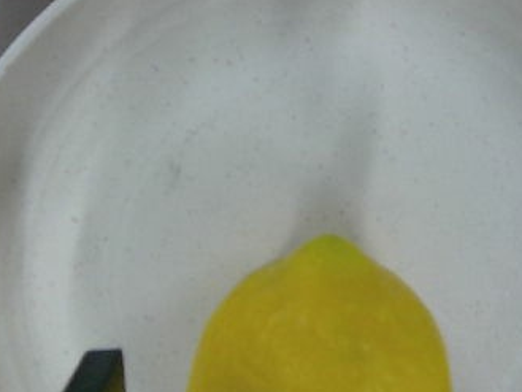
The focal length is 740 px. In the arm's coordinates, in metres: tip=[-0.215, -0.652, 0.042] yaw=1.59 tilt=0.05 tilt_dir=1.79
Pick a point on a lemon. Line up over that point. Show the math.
Lemon: at (321, 381)
Going straight down, the gripper lands at: (344, 362)
Error right in the image ≈ -0.007 m
Error up in the image ≈ 0.004 m
Image right, in the arm's axes = (cos(yaw), sin(yaw)) = (cos(1.59), sin(1.59)) = (-0.019, 1.000)
Image up, in the arm's axes = (-sin(yaw), cos(yaw)) = (-1.000, -0.019)
Move = error right * image right + error up * image up = -0.007 * (-0.019, 1.000) + 0.004 * (-1.000, -0.019) = (-0.004, -0.007) m
Goal = tip + move = (-0.215, -0.652) + (-0.004, -0.007) = (-0.219, -0.659) m
Length of the move = sqrt((-0.004)^2 + (-0.007)^2) = 0.008 m
Lined up before the move (within 0.02 m)? 0.008 < 0.02, so yes
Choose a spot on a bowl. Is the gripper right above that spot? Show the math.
Bowl: at (391, 72)
Going straight down, the gripper lands at: (344, 362)
Error right in the image ≈ 0.016 m
Error up in the image ≈ 0.061 m
Image right, in the arm's axes = (cos(yaw), sin(yaw)) = (cos(1.59), sin(1.59)) = (-0.019, 1.000)
Image up, in the arm's axes = (-sin(yaw), cos(yaw)) = (-1.000, -0.019)
Move = error right * image right + error up * image up = 0.016 * (-0.019, 1.000) + 0.061 * (-1.000, -0.019) = (-0.061, 0.015) m
Goal = tip + move = (-0.215, -0.652) + (-0.061, 0.015) = (-0.276, -0.637) m
Length of the move = sqrt((-0.061)^2 + 0.015^2) = 0.063 m
Lined up (within 0.02 m)? 0.063 >= 0.02, so no
